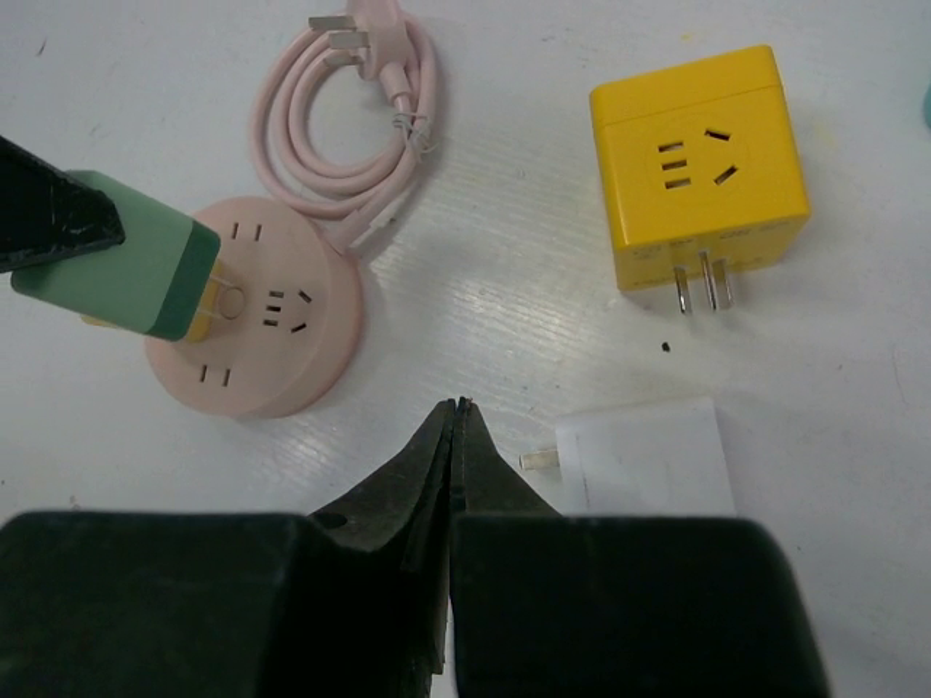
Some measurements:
Q1. If a spotlight sweeping sideways lit the plug first and then the yellow cube socket, which way was it moving, right or left?
A1. right

Q2. If air were blown at the white adapter block at (648, 460) from the outside inward toward the photo's middle, which way would the white adapter block at (648, 460) be pushed, right or left?
A2. left

Q3. Suppose the image is cut down the middle and the two halves trade places. Would the white adapter block at (648, 460) then sit in the right-hand half?
A3. no

Q4. Which of the white adapter block at (648, 460) or the plug would a wiper moving upward from the image's bottom border reach sooner?
A4. the white adapter block

Q5. Starting at the plug and applying the offset to the yellow cube socket twice, on which side of the yellow cube socket do you land, left or right?
A5. right

